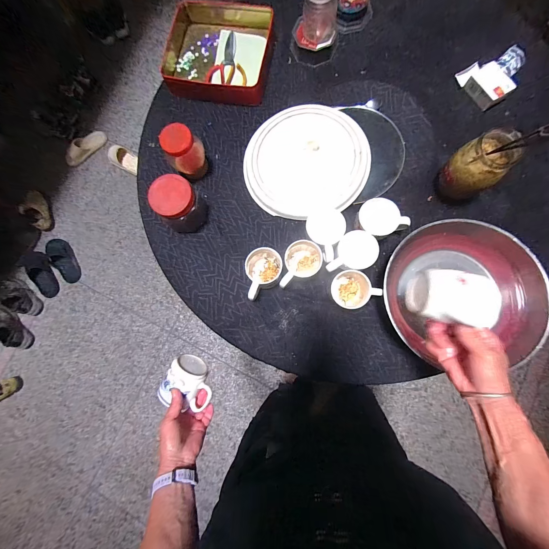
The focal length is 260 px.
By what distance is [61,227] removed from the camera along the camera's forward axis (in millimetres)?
1343

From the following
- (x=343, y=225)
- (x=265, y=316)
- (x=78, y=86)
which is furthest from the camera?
(x=78, y=86)

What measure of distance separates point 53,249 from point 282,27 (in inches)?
55.18

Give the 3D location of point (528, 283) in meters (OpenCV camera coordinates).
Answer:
(0.511, 0.017, 0.517)

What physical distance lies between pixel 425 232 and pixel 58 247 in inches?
63.76

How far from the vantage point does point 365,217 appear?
1.799ft

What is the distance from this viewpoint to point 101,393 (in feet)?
4.03

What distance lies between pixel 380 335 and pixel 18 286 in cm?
156.8

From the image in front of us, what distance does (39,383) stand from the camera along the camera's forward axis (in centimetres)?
121.9

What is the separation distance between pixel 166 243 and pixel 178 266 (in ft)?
0.23

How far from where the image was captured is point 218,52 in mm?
707

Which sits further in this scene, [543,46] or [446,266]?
[543,46]

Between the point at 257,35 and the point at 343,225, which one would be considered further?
the point at 257,35

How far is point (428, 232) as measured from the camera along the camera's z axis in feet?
1.85

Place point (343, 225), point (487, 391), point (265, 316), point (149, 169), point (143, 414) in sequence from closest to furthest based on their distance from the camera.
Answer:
point (487, 391)
point (343, 225)
point (265, 316)
point (149, 169)
point (143, 414)

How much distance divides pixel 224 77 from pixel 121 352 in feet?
4.10

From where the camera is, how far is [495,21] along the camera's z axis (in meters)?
0.64

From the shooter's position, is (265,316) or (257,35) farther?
(257,35)

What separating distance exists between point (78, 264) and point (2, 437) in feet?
2.78

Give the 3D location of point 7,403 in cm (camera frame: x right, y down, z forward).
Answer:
(-119.2, 57.9, 114.9)

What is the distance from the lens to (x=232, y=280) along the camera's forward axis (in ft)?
2.07

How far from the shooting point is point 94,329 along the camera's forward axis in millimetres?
1271

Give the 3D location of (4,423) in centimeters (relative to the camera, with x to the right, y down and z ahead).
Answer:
(-123.4, 68.2, 117.6)
